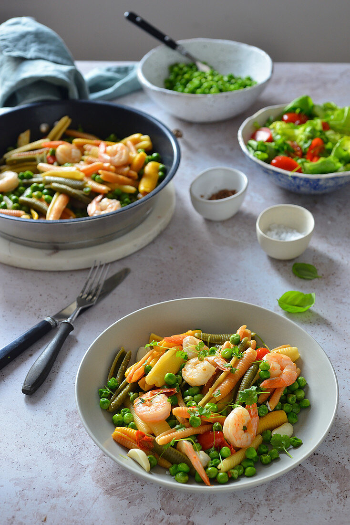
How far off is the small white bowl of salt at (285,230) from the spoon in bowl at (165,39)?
398 millimetres
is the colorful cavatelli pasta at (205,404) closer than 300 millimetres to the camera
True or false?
false
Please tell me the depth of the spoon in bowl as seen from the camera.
1003 millimetres
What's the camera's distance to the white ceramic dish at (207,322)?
645 millimetres
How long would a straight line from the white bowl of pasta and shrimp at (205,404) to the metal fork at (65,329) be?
170 millimetres
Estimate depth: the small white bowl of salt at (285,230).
761 millimetres
